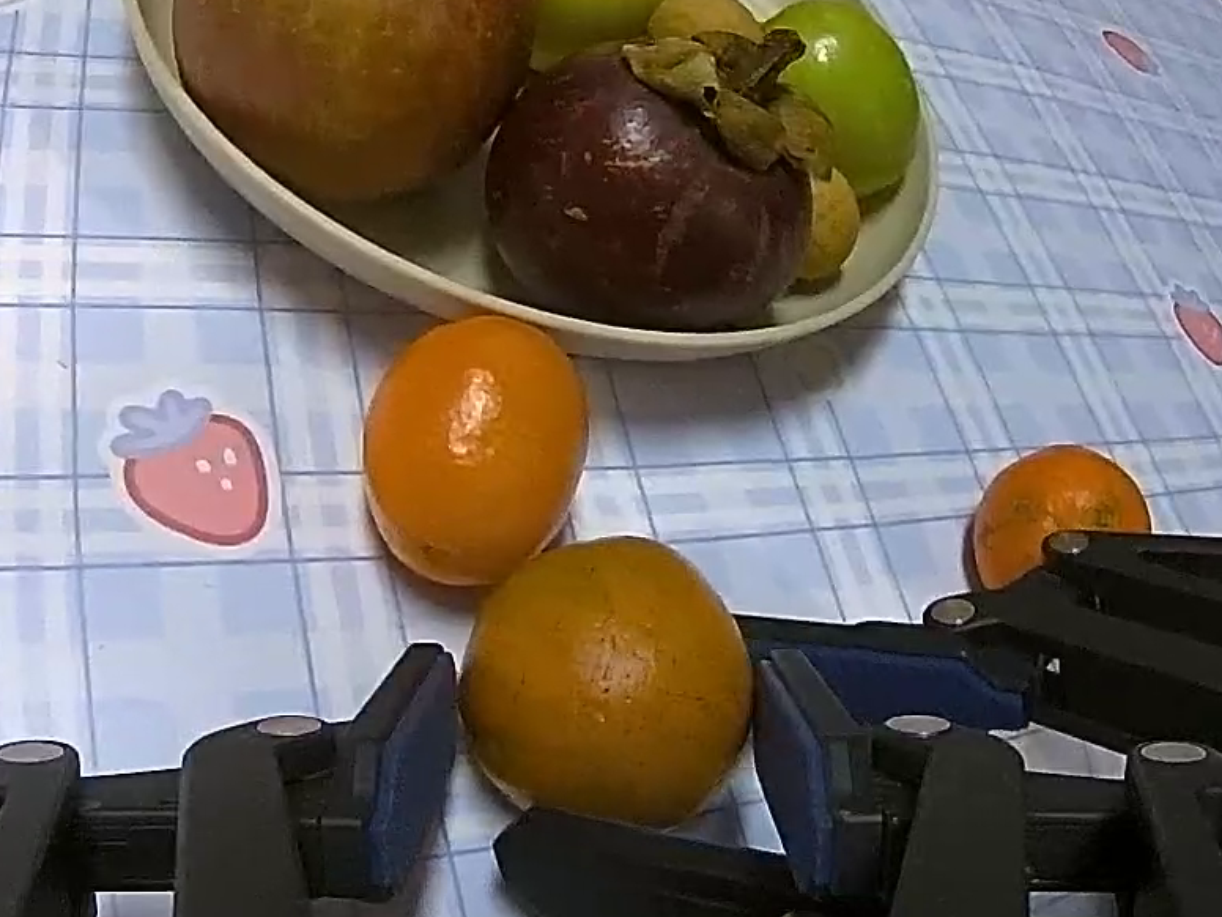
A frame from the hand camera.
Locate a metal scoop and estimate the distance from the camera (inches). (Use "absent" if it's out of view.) absent
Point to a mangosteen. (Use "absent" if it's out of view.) x=646, y=199
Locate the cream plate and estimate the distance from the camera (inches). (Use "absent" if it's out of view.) x=337, y=237, 7 inches
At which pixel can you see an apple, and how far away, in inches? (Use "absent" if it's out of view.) x=350, y=25, 7 inches
